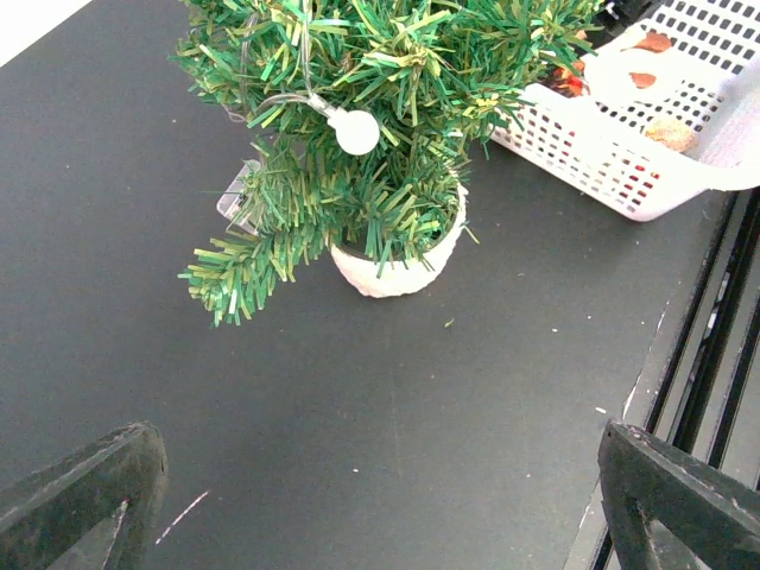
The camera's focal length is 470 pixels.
Closer to the TCP: the white bulb or the white basket at pixel column 591, row 145? -> white bulb
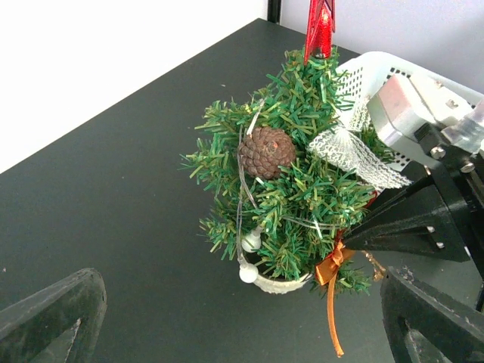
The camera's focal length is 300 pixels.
Closer to the TCP: the white bulb at pixel column 247, row 272 or the pine cone? -> pine cone
